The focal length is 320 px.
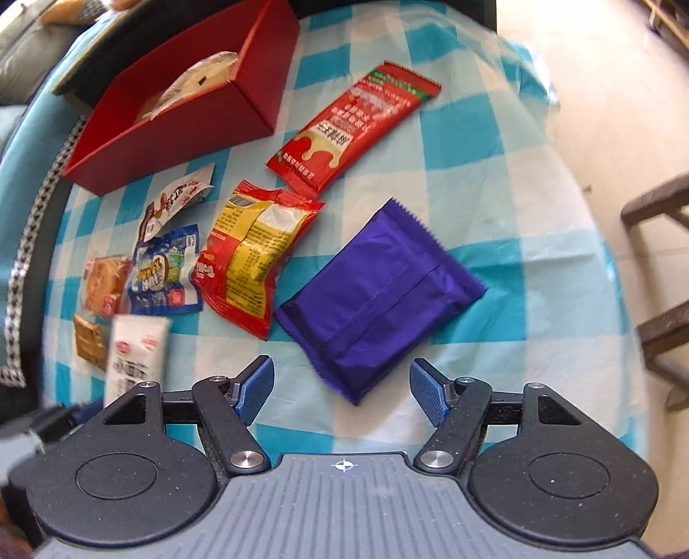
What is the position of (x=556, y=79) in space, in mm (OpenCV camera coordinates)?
(438, -434, 446)

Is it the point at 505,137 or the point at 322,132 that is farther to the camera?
the point at 322,132

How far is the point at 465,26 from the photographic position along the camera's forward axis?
8.31 inches

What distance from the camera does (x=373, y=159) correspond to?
0.210 meters

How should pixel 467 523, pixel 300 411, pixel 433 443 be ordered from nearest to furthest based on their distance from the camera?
1. pixel 467 523
2. pixel 433 443
3. pixel 300 411

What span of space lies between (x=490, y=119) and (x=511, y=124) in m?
0.015

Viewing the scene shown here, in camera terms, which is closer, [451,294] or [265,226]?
[451,294]

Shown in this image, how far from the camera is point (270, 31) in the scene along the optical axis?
0.721ft

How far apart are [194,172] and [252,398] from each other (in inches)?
9.40

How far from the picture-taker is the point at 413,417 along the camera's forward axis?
0.166m

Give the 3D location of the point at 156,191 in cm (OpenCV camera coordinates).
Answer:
(-19.2, -10.2, 28.0)

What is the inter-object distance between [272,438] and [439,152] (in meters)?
0.218

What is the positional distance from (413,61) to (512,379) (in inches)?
9.90

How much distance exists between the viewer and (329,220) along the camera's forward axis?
0.685 ft

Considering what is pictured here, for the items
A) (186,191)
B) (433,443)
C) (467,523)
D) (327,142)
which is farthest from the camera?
(186,191)

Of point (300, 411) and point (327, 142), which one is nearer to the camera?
point (300, 411)

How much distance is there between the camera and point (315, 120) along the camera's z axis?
22.5 cm

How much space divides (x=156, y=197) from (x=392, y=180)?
23.5 cm

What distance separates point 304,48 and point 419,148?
197mm

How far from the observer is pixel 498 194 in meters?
0.166

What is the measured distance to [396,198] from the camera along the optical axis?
0.198m

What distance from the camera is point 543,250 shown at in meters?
0.145

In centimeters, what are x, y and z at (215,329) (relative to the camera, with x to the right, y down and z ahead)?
(-9.2, 2.8, 21.8)
